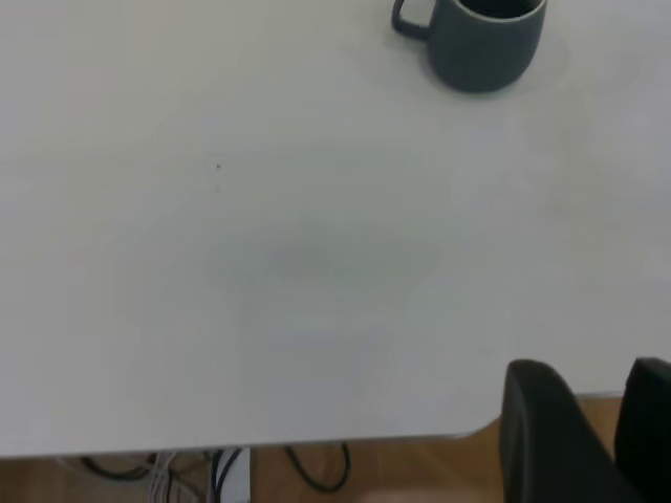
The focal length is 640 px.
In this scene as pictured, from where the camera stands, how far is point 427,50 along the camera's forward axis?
1.922ft

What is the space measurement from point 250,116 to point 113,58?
5.52 inches

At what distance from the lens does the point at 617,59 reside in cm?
58.7

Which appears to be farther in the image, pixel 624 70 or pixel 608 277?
pixel 624 70

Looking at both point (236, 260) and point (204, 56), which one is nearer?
point (236, 260)

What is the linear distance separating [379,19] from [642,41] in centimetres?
24.2

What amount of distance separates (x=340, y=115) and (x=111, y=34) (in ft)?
0.746

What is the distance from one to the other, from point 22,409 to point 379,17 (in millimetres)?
448

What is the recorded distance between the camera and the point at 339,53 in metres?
0.589

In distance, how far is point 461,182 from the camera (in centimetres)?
53.8

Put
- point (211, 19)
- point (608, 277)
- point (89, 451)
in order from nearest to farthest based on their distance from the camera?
1. point (89, 451)
2. point (608, 277)
3. point (211, 19)

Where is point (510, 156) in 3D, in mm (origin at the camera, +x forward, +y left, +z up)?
(548, -142, 87)

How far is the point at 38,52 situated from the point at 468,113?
0.391 meters

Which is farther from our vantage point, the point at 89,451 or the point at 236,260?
the point at 236,260

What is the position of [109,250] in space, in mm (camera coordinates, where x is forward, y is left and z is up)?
(513, 185, 6)

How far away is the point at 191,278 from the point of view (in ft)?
1.656

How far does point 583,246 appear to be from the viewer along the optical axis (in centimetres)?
51.6

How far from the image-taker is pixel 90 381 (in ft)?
1.554

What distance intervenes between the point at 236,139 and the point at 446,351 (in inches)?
9.90

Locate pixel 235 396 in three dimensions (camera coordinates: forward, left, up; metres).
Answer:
(0.470, 0.078, -0.101)

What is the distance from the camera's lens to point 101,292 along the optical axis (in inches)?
19.68

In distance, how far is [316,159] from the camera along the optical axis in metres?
0.546

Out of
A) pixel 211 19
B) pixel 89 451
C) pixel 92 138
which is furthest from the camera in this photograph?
pixel 211 19
